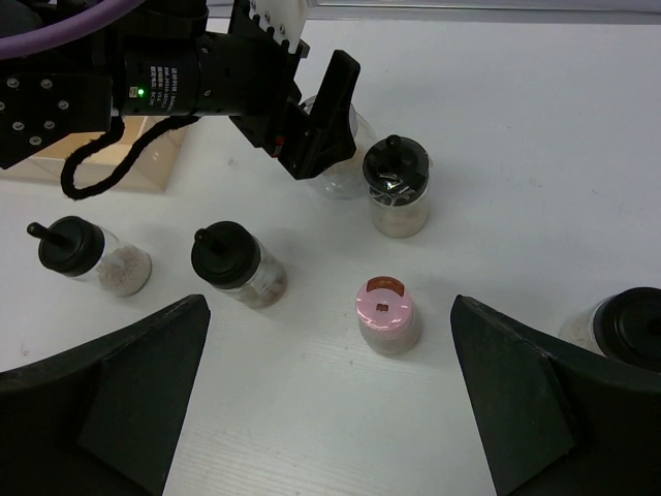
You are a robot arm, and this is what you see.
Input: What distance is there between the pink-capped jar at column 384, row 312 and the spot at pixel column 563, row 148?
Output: Around 30.5 centimeters
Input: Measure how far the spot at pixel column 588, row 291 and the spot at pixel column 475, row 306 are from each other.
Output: Around 34.9 centimeters
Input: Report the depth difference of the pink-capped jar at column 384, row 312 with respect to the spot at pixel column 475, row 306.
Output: Around 20.4 centimeters
